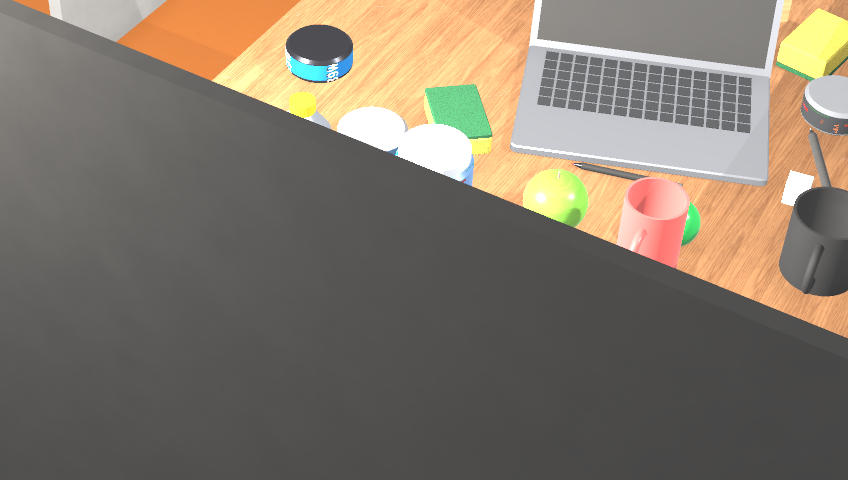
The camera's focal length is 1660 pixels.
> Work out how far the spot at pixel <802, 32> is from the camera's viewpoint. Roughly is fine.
2.1 m.
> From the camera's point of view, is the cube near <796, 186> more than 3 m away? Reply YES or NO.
NO.
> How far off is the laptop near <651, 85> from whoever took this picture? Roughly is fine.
2.1 m.
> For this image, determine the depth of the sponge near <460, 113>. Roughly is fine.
2.0 m.
